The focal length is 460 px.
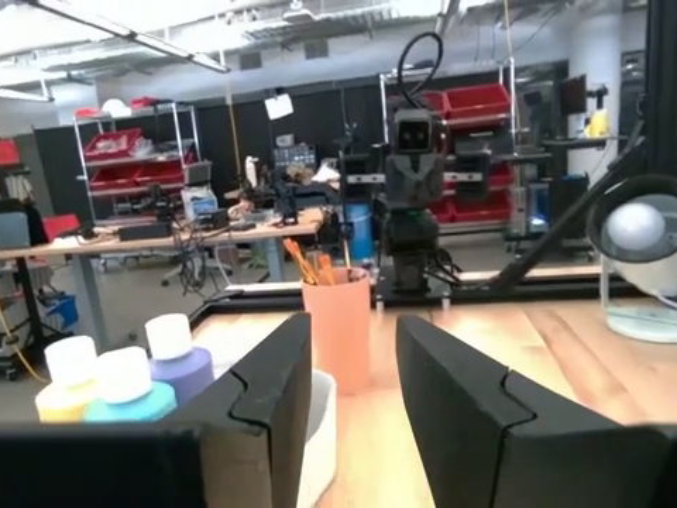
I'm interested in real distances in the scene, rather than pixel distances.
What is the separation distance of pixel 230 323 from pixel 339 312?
1.123 feet

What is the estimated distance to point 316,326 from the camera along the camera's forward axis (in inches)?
19.86

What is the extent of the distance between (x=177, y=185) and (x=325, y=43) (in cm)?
225.9

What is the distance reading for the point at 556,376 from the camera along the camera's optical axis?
20.28 inches

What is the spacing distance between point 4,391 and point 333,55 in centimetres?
427.1

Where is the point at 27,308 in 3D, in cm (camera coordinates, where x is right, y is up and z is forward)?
(-195.9, -34.2, 274.9)

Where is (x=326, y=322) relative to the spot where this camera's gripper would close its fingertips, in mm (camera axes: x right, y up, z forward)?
(-18, -54, 385)

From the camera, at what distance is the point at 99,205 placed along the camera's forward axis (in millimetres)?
5193

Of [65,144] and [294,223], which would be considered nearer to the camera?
[294,223]

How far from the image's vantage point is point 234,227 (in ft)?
7.587

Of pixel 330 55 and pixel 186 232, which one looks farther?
pixel 330 55

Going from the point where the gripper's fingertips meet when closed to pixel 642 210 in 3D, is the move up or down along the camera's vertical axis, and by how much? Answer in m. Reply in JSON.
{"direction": "up", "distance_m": 0.071}

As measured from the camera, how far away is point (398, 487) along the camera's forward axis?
36.7cm

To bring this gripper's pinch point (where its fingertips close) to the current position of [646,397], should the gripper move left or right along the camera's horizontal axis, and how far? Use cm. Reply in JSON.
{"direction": "right", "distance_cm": 29.9}

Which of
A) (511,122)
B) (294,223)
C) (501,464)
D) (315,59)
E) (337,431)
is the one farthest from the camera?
(315,59)

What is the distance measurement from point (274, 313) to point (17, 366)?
2.688 meters

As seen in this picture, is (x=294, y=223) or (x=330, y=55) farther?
(x=330, y=55)

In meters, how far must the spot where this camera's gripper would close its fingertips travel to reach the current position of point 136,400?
0.192

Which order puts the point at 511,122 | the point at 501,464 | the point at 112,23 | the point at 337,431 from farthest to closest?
the point at 511,122 → the point at 112,23 → the point at 337,431 → the point at 501,464

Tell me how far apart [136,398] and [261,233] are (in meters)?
1.938

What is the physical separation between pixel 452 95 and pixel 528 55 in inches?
32.09

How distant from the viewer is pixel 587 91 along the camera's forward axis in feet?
12.762

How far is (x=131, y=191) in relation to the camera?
16.718 ft

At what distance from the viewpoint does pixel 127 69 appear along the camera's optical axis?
508.1cm

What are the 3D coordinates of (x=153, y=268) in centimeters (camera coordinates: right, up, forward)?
(-209.7, -16.7, 504.0)

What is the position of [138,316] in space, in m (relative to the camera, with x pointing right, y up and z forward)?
(-1.567, -0.492, 3.488)

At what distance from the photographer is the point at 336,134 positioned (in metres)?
4.987
